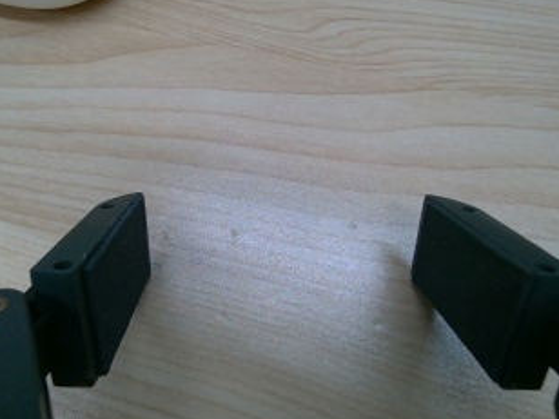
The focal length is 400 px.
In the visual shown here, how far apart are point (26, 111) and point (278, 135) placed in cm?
8.3

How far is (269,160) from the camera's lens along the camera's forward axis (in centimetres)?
12.0

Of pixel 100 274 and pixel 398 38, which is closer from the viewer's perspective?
pixel 100 274

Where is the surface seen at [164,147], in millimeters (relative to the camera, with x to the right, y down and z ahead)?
(-36, -19, 120)

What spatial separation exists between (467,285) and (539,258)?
1.3 cm

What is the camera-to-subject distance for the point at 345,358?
0.094m

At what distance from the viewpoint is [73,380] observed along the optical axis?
6.2cm

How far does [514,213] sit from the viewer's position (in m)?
0.117

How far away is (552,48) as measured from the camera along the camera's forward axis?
15.3 centimetres

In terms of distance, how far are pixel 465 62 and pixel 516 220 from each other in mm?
64

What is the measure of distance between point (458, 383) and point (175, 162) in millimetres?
94

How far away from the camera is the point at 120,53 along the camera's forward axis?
0.452ft

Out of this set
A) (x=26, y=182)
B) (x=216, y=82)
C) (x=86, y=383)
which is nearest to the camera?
(x=86, y=383)

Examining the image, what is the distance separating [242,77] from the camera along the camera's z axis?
0.445 feet

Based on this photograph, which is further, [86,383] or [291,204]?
[291,204]

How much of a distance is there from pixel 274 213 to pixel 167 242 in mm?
31

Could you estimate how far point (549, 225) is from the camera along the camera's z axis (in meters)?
0.116

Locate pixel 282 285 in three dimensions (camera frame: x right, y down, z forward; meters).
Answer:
(0.000, 0.020, 0.102)

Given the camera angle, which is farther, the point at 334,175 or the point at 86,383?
the point at 334,175

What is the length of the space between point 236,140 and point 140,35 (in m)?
0.061

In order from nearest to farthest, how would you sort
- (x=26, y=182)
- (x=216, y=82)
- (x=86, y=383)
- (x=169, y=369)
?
(x=86, y=383)
(x=169, y=369)
(x=26, y=182)
(x=216, y=82)

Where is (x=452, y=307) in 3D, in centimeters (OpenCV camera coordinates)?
(3.4, 1.9, 8.0)

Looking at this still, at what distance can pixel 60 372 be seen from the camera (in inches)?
2.42
